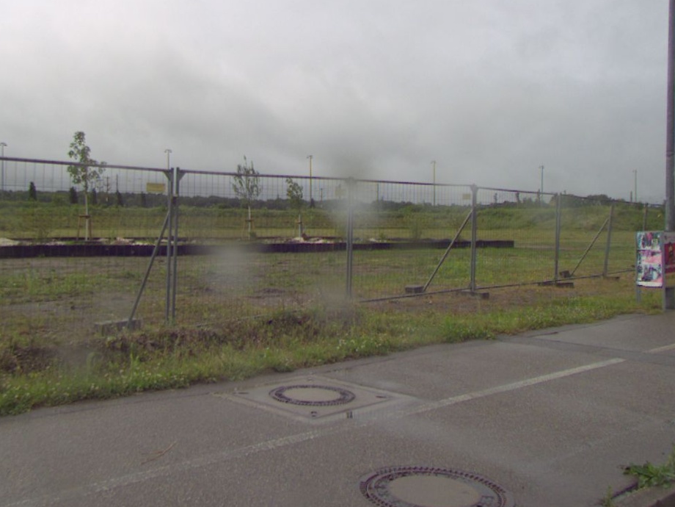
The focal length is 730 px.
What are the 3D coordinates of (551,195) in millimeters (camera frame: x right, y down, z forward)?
(4473, -1198, 16085)

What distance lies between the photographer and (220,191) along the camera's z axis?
874cm

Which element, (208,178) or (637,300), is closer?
(208,178)

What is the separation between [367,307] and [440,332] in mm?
2083

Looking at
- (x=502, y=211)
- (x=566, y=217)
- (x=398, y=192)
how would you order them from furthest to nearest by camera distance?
1. (x=566, y=217)
2. (x=502, y=211)
3. (x=398, y=192)

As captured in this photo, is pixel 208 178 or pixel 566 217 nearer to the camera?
pixel 208 178

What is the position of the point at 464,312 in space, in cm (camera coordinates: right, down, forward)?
(175, 80, 1064)

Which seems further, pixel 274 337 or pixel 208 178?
pixel 208 178

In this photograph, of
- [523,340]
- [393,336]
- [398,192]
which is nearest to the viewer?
[393,336]

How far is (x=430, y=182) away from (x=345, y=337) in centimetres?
527

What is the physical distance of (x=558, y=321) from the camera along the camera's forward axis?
405 inches

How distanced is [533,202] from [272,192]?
751 centimetres

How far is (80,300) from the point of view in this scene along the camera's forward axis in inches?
480

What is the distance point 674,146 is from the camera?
1263 cm

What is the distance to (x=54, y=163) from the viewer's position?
7082 millimetres

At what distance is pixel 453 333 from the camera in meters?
8.67

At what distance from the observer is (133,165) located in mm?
7807

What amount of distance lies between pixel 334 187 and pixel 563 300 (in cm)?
490

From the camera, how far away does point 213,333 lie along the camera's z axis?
729 cm

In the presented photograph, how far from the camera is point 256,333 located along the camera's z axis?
25.0 ft

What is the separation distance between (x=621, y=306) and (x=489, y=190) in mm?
3218

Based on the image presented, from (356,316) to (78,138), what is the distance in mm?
30486

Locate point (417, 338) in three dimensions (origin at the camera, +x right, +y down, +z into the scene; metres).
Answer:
(0.86, 0.90, 8.25)
